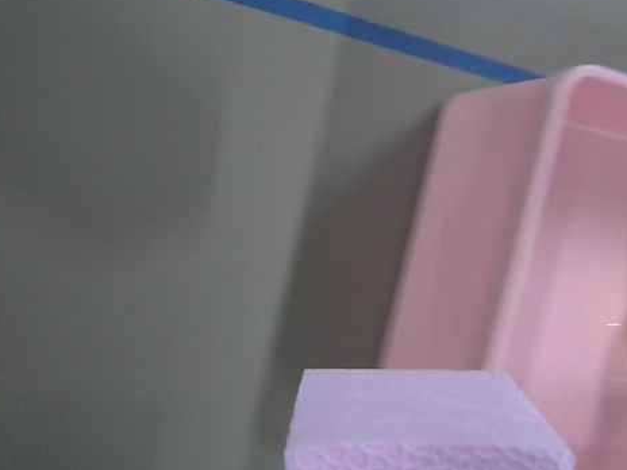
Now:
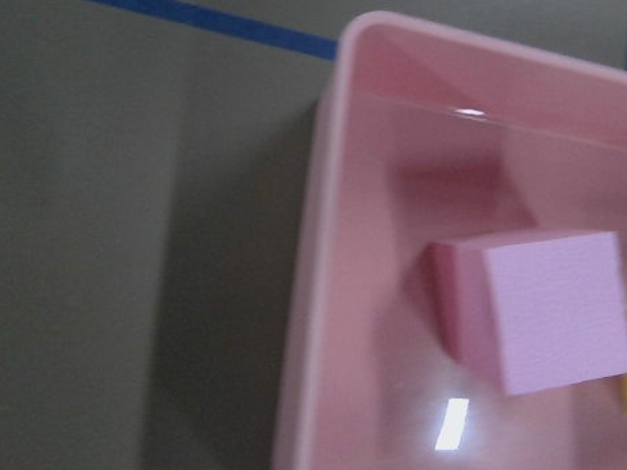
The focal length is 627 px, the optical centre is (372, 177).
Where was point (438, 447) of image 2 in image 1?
hidden
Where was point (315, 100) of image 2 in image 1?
[439, 107]
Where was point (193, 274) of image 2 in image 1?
[328, 261]
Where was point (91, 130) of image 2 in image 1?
[248, 129]
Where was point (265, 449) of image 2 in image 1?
hidden
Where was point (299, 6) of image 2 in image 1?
[432, 18]
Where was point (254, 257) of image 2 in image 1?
[379, 246]
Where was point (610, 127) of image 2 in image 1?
out of view
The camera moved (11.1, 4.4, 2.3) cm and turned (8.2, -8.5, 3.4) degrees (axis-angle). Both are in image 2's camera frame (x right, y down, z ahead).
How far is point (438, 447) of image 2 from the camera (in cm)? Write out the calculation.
Match in image 1: hidden, so can't triangulate
Depth by eye ≈ 31.7 cm
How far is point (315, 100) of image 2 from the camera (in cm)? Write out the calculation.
Match in image 1: (439, 107)
Lens distortion: small
Corrected for the turn = (439, 107) rotated by (-8.2, 8.5, -3.4) degrees = (533, 190)
Shift in x = 533 - 315 = 218 px
Pixels from centre = 533 - 372 = 161 px
Depth = (focal length × move right - pixels from centre × move ahead) / shift = (627 × 11.1 - 161 × 2.3) / 218 = (6959.7 - 370.3) / 218 = 6589.4 / 218 = 30.2 cm
